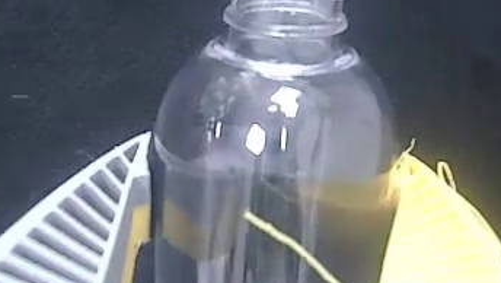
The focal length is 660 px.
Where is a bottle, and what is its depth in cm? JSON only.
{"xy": [275, 127], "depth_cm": 10.9}
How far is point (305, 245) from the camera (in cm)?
10.8
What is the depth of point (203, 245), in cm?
11.2
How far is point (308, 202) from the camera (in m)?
0.107
